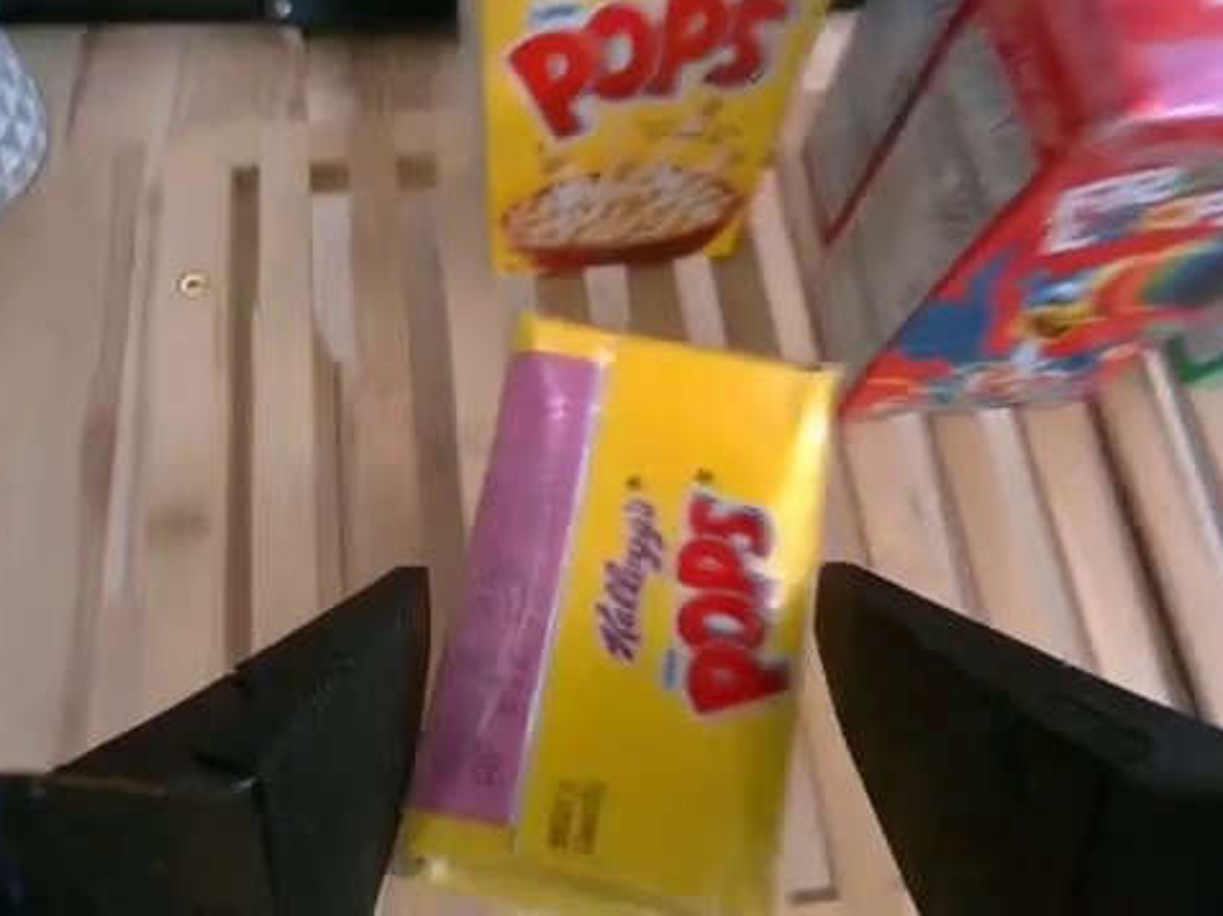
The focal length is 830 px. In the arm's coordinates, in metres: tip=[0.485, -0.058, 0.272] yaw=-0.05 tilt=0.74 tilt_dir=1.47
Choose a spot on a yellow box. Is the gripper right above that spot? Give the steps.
Yellow box: at (639, 609)
Going straight down, the gripper lands at: (632, 595)
Error right in the image ≈ -0.001 m
Error up in the image ≈ -0.004 m
Image right, in the arm's axes = (cos(yaw), sin(yaw)) = (cos(-0.05), sin(-0.05)) = (0.999, -0.050)
Image up, in the arm's axes = (-sin(yaw), cos(yaw)) = (0.050, 0.999)
Move = error right × image right + error up × image up = -0.001 × (0.999, -0.050) + (-0.004) × (0.050, 0.999) = (-0.001, -0.004) m
New position = tip + move = (0.485, -0.058) + (-0.001, -0.004) = (0.484, -0.062) m
Distance to move = √((-0.001)² + (-0.004)²) = 0.004 m
Lined up (within 0.02 m)? 0.004 < 0.02, so yes
